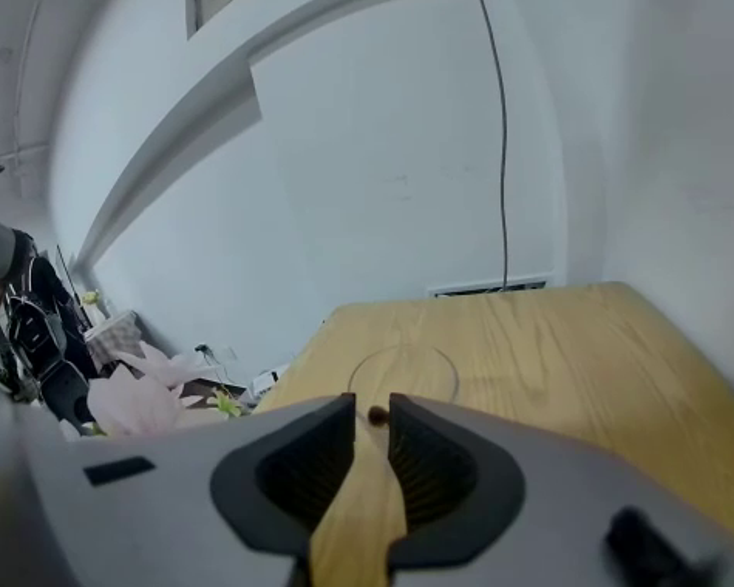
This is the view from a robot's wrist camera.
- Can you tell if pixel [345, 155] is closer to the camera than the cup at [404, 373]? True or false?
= false
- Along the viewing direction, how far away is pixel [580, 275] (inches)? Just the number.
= 17
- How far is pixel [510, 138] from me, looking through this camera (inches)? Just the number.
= 16
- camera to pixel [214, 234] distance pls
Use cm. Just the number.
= 88
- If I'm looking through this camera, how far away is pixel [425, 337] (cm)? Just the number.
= 37
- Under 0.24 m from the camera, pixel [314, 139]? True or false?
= false
